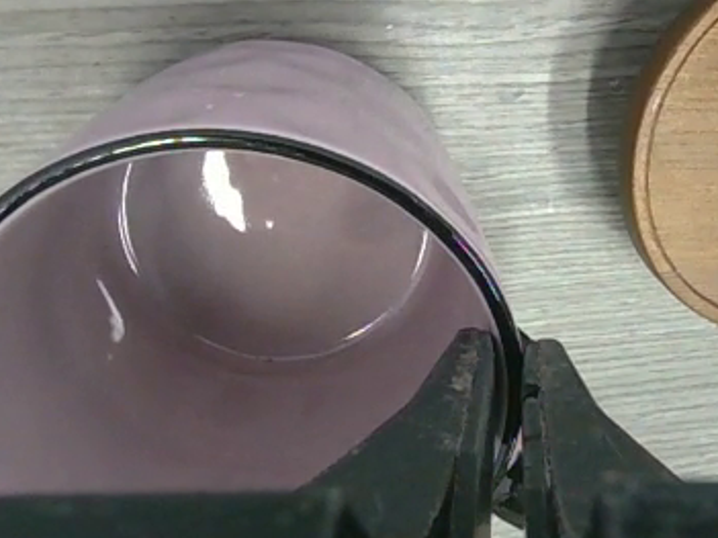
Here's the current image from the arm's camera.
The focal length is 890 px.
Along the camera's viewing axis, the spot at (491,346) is 13 centimeters out.
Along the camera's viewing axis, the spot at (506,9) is 21 centimeters out.
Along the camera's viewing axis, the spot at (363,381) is 21 centimeters out.
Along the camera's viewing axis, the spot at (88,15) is 20 centimeters out.
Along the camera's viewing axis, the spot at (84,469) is 17 centimeters out.
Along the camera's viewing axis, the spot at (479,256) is 13 centimeters out.
